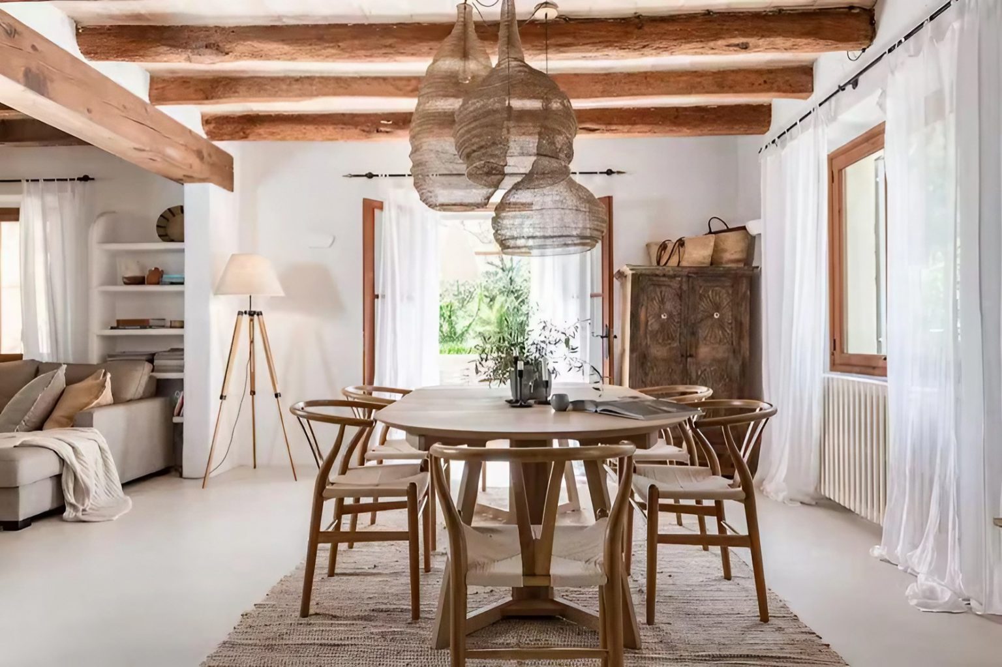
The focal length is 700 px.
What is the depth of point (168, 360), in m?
5.344
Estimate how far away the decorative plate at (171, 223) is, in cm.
555.9
